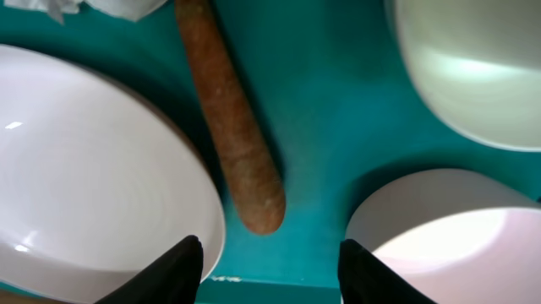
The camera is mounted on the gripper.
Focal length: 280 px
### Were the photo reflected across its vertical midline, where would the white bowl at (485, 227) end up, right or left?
Left.

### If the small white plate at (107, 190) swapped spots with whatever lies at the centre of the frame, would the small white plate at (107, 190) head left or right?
Right.

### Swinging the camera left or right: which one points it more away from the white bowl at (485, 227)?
Left.

